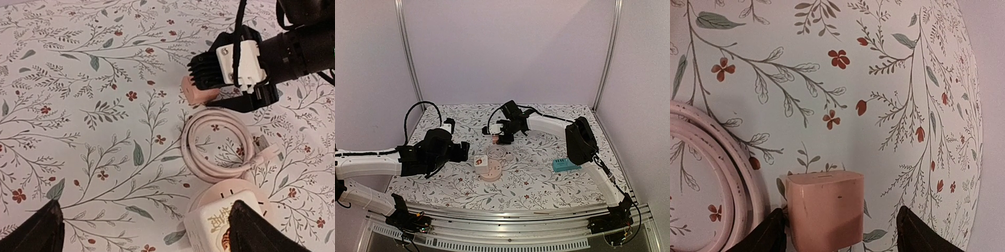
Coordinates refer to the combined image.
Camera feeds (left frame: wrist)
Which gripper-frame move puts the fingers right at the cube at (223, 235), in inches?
right: 2.4 in; down: 2.7 in; forward: 1.0 in
